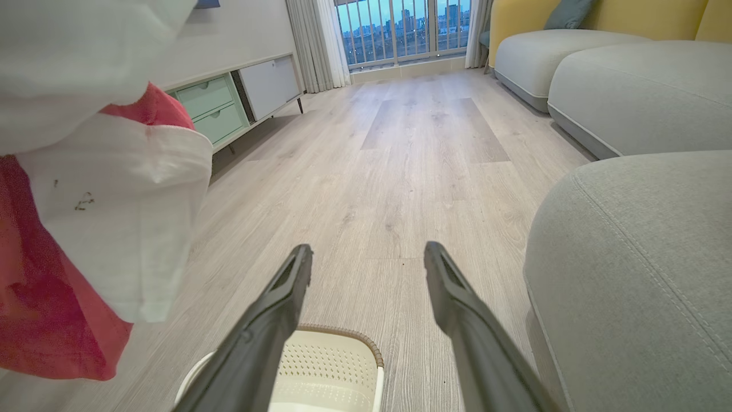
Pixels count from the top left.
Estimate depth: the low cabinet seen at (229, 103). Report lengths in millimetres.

1708 millimetres.

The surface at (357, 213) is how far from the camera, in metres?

1.099 metres.

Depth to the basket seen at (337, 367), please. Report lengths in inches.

20.6 inches.

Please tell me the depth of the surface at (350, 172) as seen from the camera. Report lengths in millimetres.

1437 millimetres.

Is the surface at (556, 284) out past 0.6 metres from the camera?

Nope.

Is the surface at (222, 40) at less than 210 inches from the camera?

Yep.

